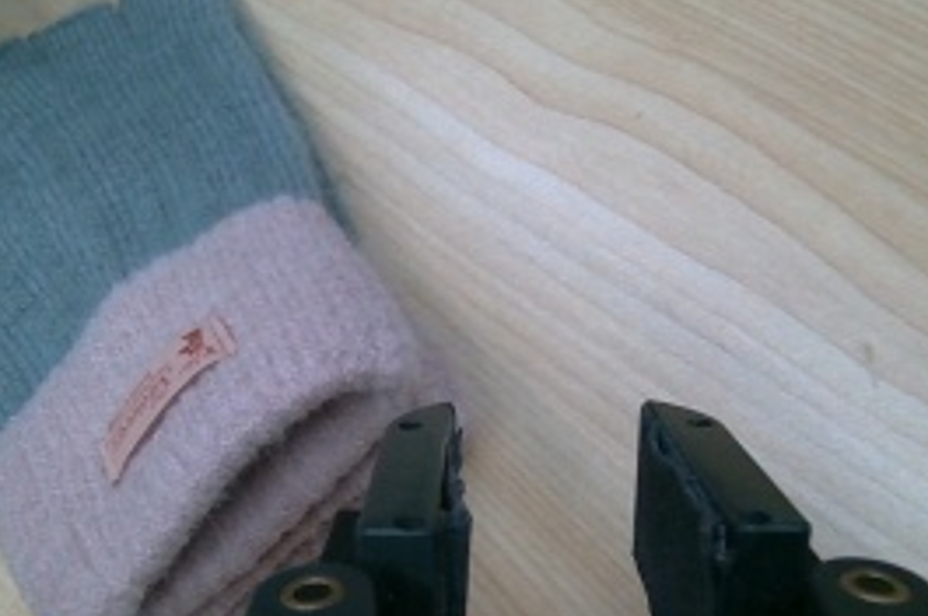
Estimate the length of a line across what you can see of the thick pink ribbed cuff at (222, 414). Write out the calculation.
Actual size ≈ 8.4 cm
Edges: (21, 590), (378, 280)
Size in pixels = √((378 - 21)² + (590 - 280)²) = 473 px
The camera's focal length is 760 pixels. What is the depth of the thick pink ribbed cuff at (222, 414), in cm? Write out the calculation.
Depth = focal length · actual size / size in pixels = 760 · 8.4 / 473 = 13.5 cm
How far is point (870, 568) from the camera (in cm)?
7.3
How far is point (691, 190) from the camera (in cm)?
17.6
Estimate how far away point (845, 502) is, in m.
0.152
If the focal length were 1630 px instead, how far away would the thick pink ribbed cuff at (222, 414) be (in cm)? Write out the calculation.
Depth = focal length · actual size / size in pixels = 1630 · 8.4 / 473 = 28.9 cm
